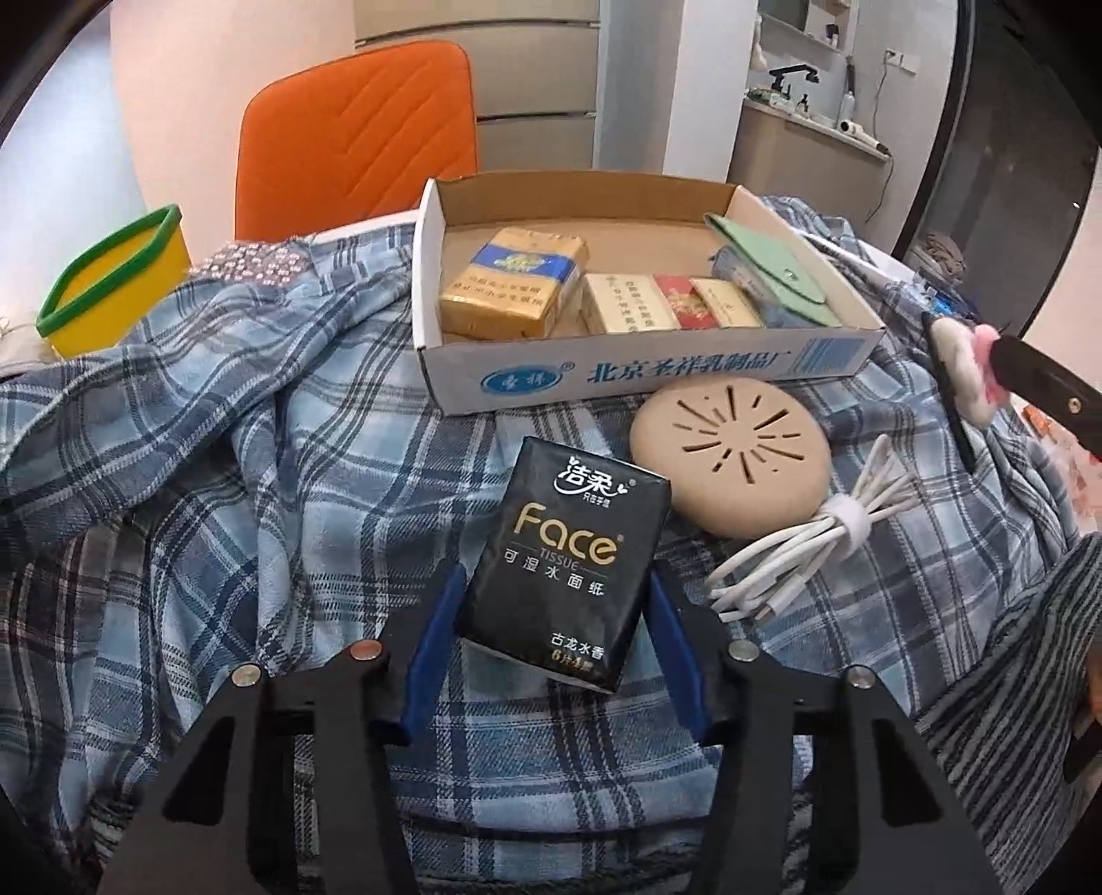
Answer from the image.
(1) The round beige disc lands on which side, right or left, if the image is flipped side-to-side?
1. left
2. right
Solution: 1
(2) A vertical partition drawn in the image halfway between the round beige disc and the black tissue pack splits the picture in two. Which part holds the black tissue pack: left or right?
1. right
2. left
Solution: 2
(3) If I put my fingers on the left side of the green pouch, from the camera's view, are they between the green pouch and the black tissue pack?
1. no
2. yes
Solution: 2
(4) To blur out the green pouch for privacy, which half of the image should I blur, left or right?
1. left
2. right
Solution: 2
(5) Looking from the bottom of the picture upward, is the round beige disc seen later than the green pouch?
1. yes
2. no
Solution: 2
